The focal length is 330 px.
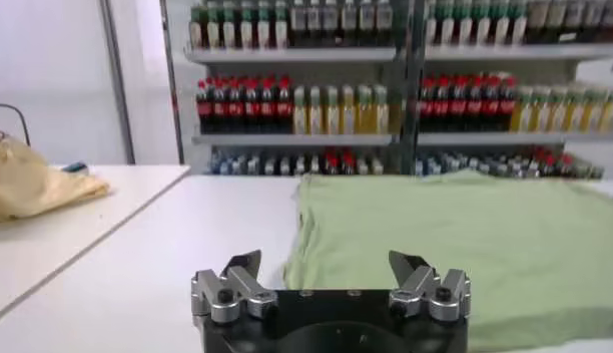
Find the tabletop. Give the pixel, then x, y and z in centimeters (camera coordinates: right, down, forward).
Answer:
[173,261], at (-16.3, 10.4, 40.0)

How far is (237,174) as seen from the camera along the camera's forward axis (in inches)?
59.62

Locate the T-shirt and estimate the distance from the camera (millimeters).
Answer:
(485, 251), 418 millimeters

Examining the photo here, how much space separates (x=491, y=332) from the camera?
0.284 m

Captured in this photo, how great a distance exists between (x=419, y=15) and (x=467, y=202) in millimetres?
932

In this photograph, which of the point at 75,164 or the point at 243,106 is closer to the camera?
the point at 75,164

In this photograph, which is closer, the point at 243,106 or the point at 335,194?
the point at 335,194

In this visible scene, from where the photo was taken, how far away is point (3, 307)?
31.6cm

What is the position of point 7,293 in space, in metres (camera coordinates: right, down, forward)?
(-0.312, 0.121, 0.337)

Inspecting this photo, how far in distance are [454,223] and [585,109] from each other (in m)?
1.374

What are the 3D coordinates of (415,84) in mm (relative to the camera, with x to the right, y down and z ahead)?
(421, -355, 1285)

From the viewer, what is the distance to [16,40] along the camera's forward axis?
1974mm

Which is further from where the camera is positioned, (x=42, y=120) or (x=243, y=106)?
(x=42, y=120)

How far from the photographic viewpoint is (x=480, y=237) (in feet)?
1.496

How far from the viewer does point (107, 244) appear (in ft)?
1.427

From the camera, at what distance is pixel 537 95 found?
1404 mm

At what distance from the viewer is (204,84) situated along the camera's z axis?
4.788 feet

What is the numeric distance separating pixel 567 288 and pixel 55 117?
2645 millimetres

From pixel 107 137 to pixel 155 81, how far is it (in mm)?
495
